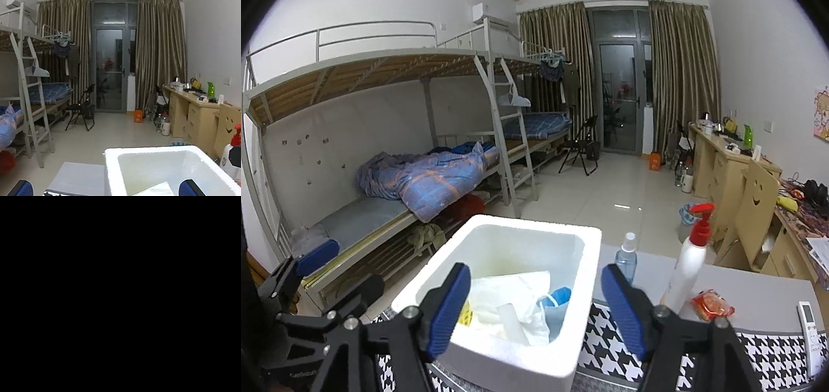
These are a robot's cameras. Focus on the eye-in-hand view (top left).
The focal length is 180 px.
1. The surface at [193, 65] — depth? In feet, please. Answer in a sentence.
Looking through the camera, the surface at [193, 65] is about 10.9 feet away.
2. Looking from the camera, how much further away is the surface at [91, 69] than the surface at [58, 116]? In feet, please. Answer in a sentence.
The range offset of the surface at [91, 69] beyond the surface at [58, 116] is 2.2 feet.
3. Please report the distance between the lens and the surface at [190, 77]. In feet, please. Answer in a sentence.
Seen from the camera, the surface at [190, 77] lies at a depth of 11.4 feet.
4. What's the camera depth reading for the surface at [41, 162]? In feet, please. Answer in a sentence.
The photo places the surface at [41, 162] at a depth of 5.6 feet.
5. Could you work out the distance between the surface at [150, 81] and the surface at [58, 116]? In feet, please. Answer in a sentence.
The estimated distance from the surface at [58, 116] to the surface at [150, 81] is 6.6 feet.
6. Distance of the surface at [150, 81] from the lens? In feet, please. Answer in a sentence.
The photo places the surface at [150, 81] at a depth of 12.2 feet.
